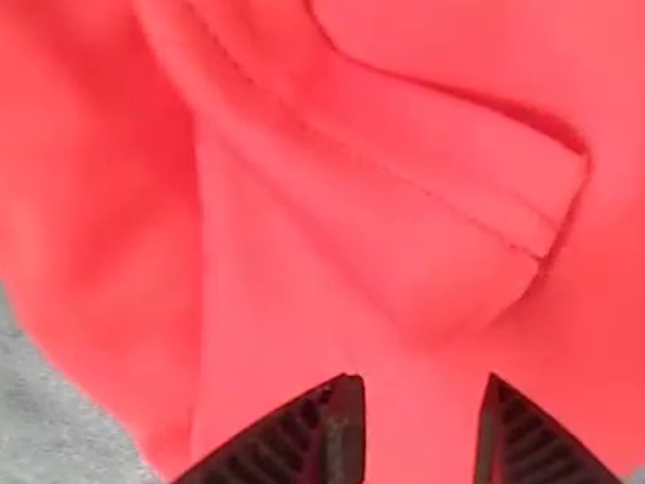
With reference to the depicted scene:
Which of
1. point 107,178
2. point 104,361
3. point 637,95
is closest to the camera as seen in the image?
point 637,95

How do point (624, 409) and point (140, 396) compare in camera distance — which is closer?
point (624, 409)

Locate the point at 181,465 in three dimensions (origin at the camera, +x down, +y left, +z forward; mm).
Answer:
(60, 37, 202)

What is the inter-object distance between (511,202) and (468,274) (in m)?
0.02

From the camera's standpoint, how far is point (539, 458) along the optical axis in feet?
0.34

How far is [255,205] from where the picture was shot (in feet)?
0.55

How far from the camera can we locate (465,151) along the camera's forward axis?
153 mm

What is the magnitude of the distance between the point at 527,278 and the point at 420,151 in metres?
0.04

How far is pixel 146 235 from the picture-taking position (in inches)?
6.85

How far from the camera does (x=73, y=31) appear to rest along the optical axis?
0.510 ft

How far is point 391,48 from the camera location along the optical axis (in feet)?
0.48

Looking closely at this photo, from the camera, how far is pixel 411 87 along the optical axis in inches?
5.91

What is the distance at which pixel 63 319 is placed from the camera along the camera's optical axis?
18.6cm

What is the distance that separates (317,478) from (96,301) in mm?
91

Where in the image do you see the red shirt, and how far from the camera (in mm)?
[414, 196], 158 mm

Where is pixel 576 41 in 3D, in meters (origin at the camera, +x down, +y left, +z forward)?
(-0.039, -0.049, 0.141)

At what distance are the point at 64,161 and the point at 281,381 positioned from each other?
70 mm

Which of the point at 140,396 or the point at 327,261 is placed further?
the point at 140,396
